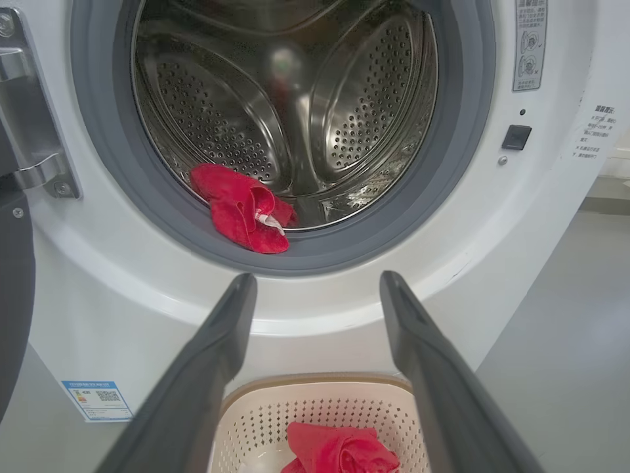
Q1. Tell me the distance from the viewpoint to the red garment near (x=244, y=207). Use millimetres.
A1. 340mm

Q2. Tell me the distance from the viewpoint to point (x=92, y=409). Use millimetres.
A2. 426mm

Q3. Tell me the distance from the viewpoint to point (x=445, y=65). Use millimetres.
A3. 276mm

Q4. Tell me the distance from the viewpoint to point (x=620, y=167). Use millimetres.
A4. 1258mm

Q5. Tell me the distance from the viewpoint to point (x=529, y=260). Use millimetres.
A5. 326mm

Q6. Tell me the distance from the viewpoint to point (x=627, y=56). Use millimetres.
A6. 232mm

